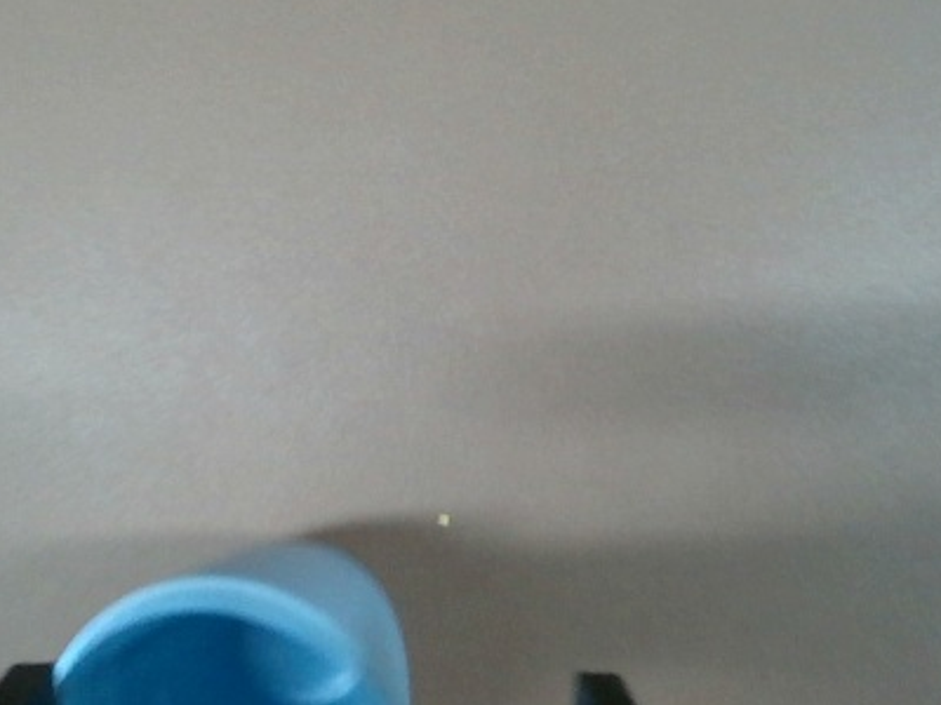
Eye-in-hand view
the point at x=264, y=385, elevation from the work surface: 0.0 cm
